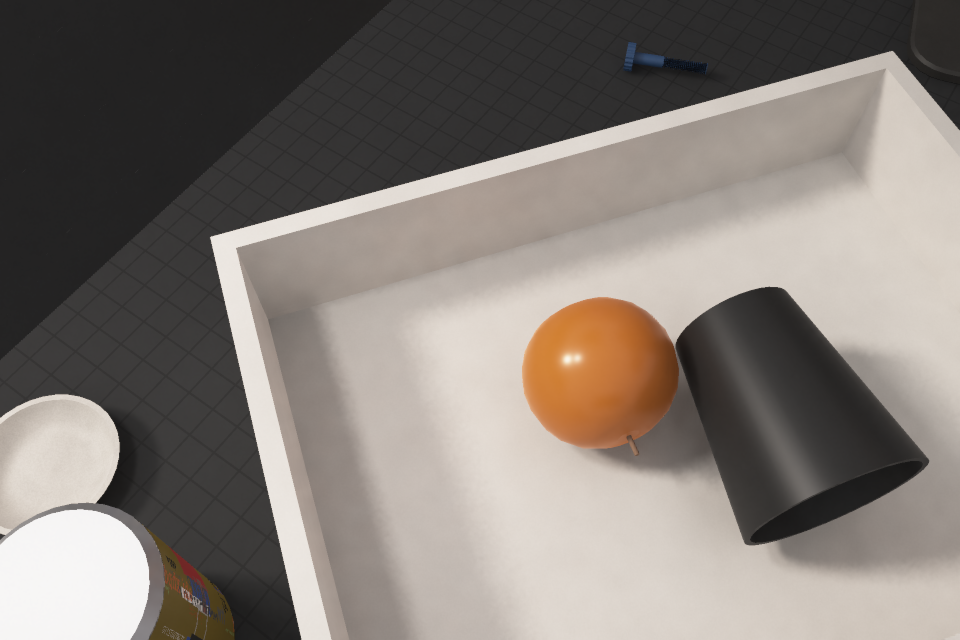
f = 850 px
- In this picture, how far from the camera is the cup at pixel (788,418)?
(A) 37 centimetres
(B) 64 centimetres
- (A) 37 centimetres
- How far is it from the spot at pixel (276,550) over to the cup at pixel (788,418)?
(A) 25 centimetres
(B) 53 centimetres
(C) 12 centimetres
(D) 110 centimetres
- (A) 25 centimetres
- When you look at this picture and think about how far things are from the camera, which would you say is nearer, the bolt at pixel (659,61) or the bowl at pixel (54,456)?
(A) the bolt
(B) the bowl
- (B) the bowl
- Would you say the spot at pixel (820,426) is behind the spot at pixel (375,466), depth-wise, from the camera's view?
(A) No
(B) Yes
- (A) No
- how far the bowl at pixel (54,456) from the bolt at pixel (659,61)
(A) 126 centimetres
(B) 75 centimetres
(C) 45 centimetres
(D) 211 centimetres
- (C) 45 centimetres
- Judging from the image, how far is the spot at pixel (766,94) from the spot at pixel (635,359)?
(A) 29 centimetres
(B) 69 centimetres
(C) 19 centimetres
(D) 45 centimetres
- (C) 19 centimetres
- Is the spot at pixel (635,359) in front of the spot at pixel (350,376), as seen from the camera?
(A) Yes
(B) No
- (A) Yes
- What's the z-distance of the spot at pixel (574,398) from the camera?
(A) 169 centimetres
(B) 82 centimetres
(C) 40 centimetres
(D) 348 centimetres
- (C) 40 centimetres
